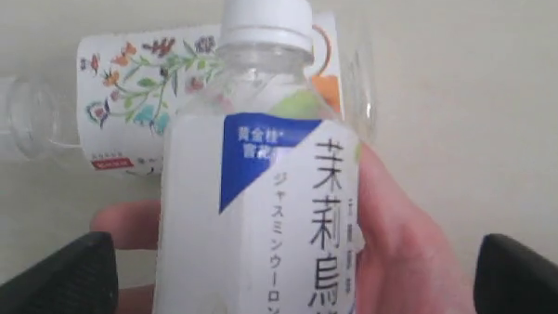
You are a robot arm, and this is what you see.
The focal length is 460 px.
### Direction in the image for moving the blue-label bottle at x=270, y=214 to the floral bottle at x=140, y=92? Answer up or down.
up

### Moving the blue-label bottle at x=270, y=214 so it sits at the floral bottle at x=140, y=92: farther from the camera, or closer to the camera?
farther

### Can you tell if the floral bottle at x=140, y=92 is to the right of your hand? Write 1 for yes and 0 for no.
0

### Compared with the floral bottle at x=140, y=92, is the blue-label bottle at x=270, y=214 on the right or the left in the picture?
right

